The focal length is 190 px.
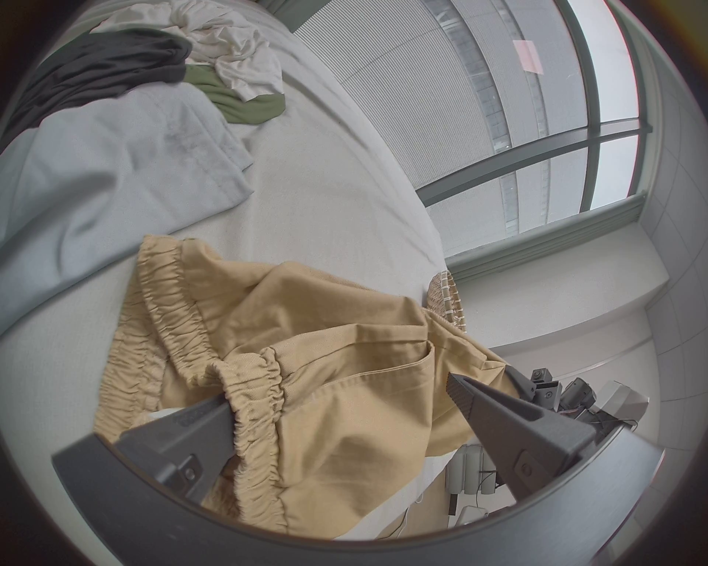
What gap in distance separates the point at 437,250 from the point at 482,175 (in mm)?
647

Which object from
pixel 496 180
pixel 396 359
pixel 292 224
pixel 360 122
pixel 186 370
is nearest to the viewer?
pixel 186 370

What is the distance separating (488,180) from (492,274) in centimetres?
104.6

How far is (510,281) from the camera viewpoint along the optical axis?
1609mm

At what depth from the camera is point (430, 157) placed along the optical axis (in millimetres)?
1108

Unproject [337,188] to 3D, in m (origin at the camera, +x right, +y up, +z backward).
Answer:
(-0.028, 0.166, -0.314)

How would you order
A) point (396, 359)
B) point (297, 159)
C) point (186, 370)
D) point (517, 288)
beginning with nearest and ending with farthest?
point (186, 370) < point (396, 359) < point (297, 159) < point (517, 288)

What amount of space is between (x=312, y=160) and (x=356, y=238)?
150 millimetres

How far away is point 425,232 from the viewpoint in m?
0.91

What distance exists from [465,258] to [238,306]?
1920mm

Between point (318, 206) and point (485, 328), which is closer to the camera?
point (318, 206)

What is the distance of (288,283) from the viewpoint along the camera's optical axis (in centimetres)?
12.7

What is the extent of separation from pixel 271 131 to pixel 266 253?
0.19 m

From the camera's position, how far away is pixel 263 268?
0.12m

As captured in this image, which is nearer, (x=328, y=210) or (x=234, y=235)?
(x=234, y=235)

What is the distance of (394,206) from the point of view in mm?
561

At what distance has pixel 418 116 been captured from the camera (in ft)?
2.88

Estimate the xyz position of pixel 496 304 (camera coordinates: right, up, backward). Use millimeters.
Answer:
(1442, -214, -1636)

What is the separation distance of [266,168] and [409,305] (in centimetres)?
22.3

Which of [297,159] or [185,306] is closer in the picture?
[185,306]

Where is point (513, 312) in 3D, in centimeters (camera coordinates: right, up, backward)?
(157.0, -28.8, -151.6)

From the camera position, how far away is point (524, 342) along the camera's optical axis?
139.2 centimetres

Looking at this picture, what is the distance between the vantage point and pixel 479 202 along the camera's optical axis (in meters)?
1.26
